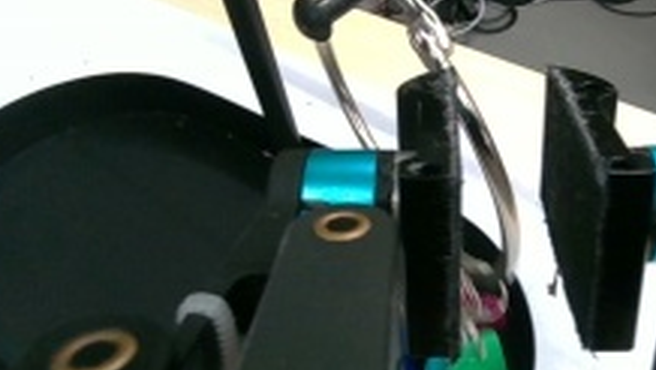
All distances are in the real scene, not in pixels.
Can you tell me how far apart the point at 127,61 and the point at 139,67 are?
0.033 feet

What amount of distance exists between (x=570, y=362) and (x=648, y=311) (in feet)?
0.139

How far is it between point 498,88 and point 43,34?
0.288m

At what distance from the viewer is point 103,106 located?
0.372 m

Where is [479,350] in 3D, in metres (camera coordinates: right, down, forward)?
(0.054, 0.059, 0.228)

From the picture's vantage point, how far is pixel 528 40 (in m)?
1.355

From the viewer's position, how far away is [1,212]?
13.83 inches

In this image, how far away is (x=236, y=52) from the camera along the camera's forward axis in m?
0.409

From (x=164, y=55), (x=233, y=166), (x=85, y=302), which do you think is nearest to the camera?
(x=85, y=302)

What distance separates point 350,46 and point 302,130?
0.248 ft

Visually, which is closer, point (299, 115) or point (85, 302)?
point (85, 302)

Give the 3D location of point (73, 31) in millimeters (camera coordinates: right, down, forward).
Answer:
(-157, -98, 446)

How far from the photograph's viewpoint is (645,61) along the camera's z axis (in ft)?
4.090

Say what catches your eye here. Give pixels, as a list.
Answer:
- key ring [434, 43]

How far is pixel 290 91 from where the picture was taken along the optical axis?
0.388 m

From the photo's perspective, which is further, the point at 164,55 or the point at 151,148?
the point at 164,55

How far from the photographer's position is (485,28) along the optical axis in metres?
1.405

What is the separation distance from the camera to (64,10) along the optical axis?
1.517 feet
